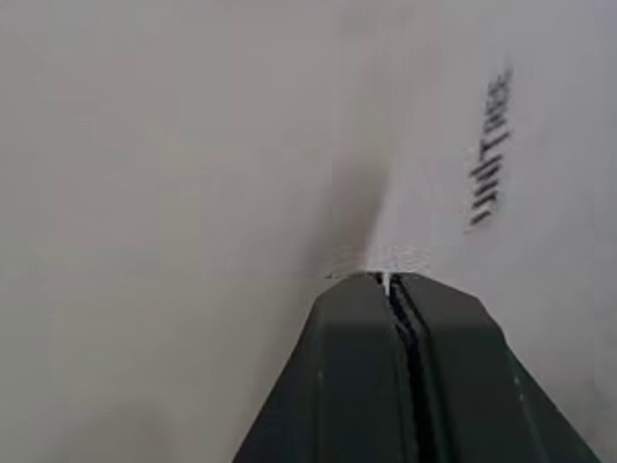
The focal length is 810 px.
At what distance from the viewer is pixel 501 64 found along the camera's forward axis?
0.17 m

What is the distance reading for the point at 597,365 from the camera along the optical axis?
9.4 centimetres

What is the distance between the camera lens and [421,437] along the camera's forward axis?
0.07 meters

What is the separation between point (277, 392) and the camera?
0.244 ft

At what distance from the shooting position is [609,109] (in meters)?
0.12

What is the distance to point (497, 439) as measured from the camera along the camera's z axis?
0.215 feet

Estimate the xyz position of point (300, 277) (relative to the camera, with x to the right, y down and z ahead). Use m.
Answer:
(-0.002, 0.012, 0.203)

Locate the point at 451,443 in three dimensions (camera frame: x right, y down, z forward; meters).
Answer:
(0.012, 0.017, 0.064)

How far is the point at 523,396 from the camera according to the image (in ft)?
0.24

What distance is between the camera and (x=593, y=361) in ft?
0.31

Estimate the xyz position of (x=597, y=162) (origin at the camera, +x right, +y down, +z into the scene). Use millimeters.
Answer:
(42, -10, 117)

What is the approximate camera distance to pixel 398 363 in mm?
72

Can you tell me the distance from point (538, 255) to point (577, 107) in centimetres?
2.9
